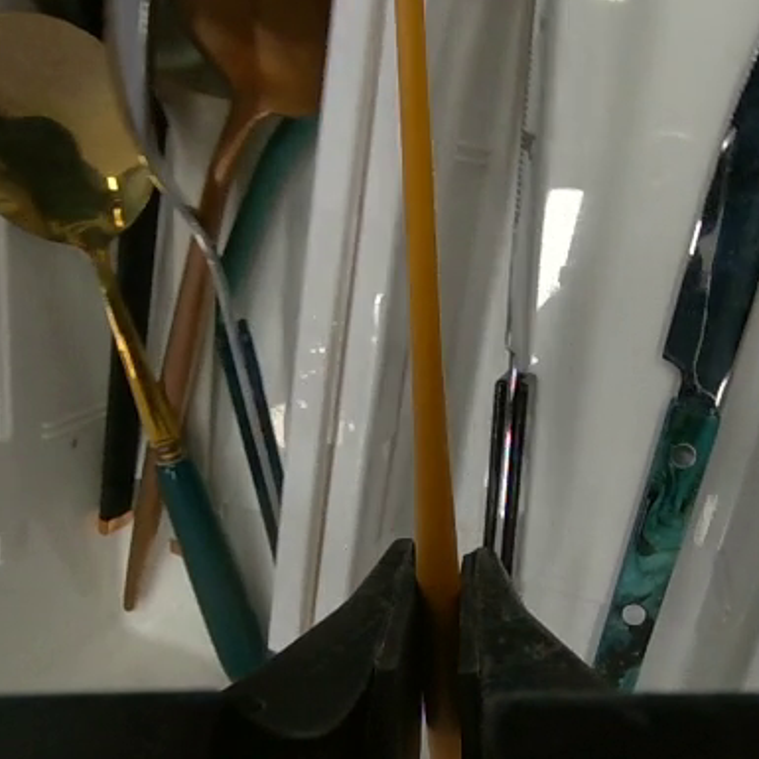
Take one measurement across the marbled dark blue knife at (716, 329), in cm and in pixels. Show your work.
Actual size: about 1.6 cm
Endpoints: (674, 317), (740, 337)
Size in pixels = sqrt((740 - 674)^2 + (337 - 317)^2) = 69 px
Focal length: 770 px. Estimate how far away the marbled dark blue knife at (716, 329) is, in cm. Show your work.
Distance from the camera = focal length * actual size / size in pixels = 770 * 1.6 / 69 = 17.9 cm
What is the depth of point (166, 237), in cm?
19.1
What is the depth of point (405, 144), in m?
0.12
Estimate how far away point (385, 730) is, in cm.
7.4
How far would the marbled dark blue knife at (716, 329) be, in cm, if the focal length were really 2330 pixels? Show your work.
Distance from the camera = focal length * actual size / size in pixels = 2330 * 1.6 / 69 = 54.0 cm
